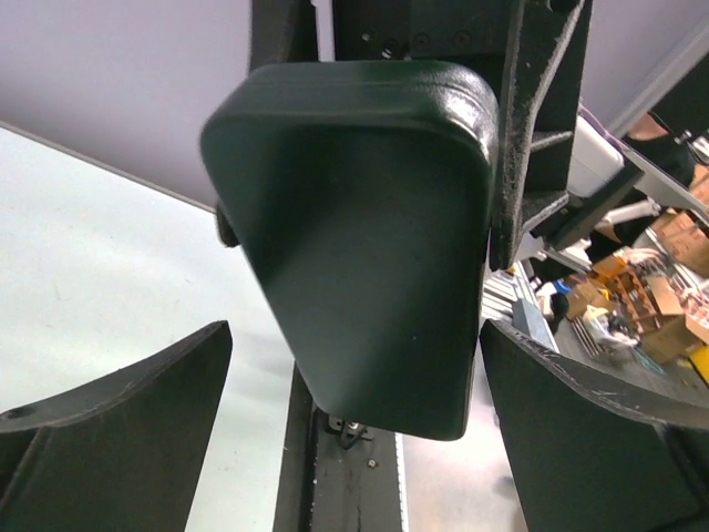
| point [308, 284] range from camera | 0.130m |
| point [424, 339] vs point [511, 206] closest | Point [511, 206] |
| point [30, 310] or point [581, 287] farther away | Point [581, 287] |
